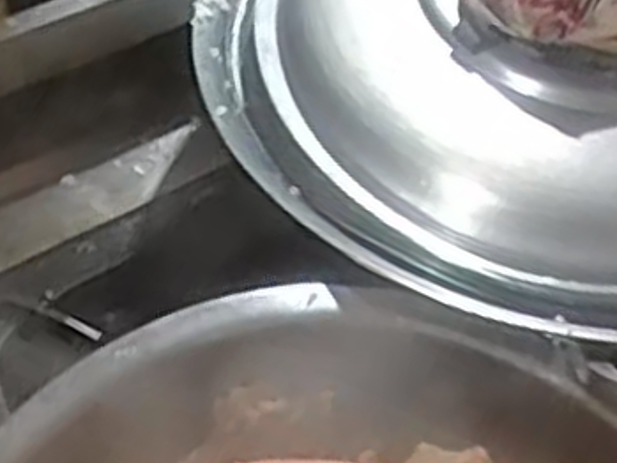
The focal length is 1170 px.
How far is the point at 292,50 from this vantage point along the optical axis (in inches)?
30.19

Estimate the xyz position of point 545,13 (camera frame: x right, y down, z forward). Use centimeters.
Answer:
(15.0, -13.8, 72.3)

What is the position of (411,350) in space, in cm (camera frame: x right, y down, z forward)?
(6.0, 7.0, 68.9)

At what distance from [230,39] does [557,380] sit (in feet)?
1.125

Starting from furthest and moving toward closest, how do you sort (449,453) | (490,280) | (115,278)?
(115,278) → (490,280) → (449,453)

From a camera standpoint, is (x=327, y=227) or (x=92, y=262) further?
(x=92, y=262)

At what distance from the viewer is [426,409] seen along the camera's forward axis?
682 mm

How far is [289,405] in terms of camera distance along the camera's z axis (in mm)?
691

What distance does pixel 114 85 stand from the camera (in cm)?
95.4

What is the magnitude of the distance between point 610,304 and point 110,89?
0.459 m

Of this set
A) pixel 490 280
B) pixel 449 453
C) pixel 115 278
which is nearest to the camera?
pixel 449 453

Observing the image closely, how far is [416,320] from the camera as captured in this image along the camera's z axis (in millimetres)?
695

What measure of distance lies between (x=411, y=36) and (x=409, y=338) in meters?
0.197

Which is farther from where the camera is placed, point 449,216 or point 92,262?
point 92,262

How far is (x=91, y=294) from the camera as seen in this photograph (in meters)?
0.878

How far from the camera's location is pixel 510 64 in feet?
2.357

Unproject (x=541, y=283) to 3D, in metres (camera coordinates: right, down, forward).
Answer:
(0.138, 0.031, 0.687)

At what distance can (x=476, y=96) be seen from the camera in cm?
72.0

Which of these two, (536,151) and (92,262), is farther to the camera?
(92,262)

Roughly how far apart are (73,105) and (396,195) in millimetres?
334

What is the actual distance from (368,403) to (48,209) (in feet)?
1.178

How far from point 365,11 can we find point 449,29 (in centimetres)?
6.0

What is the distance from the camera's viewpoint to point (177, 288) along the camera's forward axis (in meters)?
0.892
